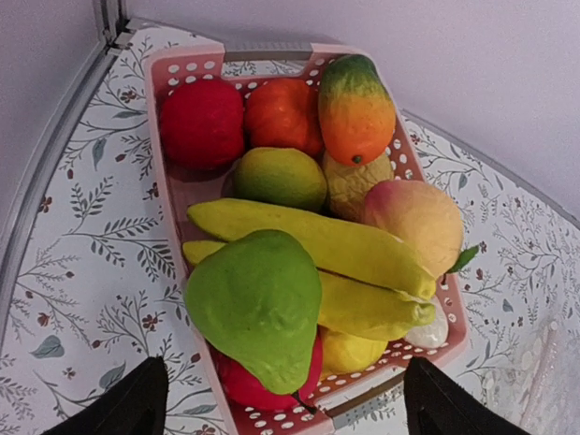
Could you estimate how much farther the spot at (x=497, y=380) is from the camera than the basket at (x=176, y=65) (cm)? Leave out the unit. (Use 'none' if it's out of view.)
11.5
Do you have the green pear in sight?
yes
